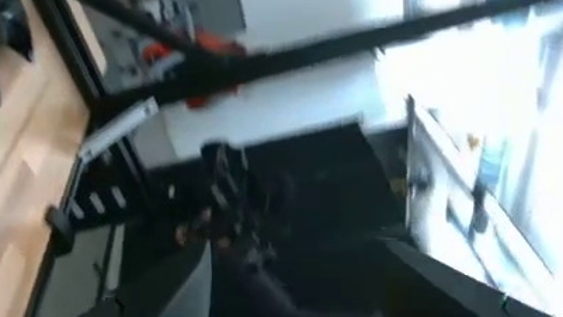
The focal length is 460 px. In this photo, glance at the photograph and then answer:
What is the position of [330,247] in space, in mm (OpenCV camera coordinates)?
(255, 469, 2382)

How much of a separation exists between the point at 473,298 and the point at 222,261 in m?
0.733

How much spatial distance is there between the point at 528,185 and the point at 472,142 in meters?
0.613

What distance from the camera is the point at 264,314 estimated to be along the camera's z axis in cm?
75.6

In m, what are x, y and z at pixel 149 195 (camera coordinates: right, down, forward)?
(-0.247, 0.070, 0.835)

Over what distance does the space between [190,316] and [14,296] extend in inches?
16.28

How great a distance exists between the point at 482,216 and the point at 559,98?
107.2 cm

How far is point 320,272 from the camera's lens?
7.404ft

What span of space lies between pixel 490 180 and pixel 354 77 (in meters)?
1.395

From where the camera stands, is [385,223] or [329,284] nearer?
[329,284]

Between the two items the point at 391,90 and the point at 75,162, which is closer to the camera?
the point at 75,162

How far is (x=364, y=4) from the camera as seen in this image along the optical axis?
13.199ft

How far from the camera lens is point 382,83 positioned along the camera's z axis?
4.149 meters

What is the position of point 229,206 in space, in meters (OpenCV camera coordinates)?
(-0.092, 0.086, 0.793)

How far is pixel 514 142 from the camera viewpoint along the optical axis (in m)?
3.457

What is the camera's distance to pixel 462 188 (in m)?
3.841

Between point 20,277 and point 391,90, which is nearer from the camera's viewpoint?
point 20,277

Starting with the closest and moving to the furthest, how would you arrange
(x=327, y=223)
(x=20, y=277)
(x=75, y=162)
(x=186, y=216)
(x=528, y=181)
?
1. (x=20, y=277)
2. (x=75, y=162)
3. (x=186, y=216)
4. (x=327, y=223)
5. (x=528, y=181)

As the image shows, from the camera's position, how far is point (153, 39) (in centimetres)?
68.2

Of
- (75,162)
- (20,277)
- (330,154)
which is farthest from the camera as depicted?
(330,154)

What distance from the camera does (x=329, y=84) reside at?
3997mm

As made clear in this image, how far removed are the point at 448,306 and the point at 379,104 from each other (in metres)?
4.219

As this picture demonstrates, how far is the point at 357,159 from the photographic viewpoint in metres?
2.926
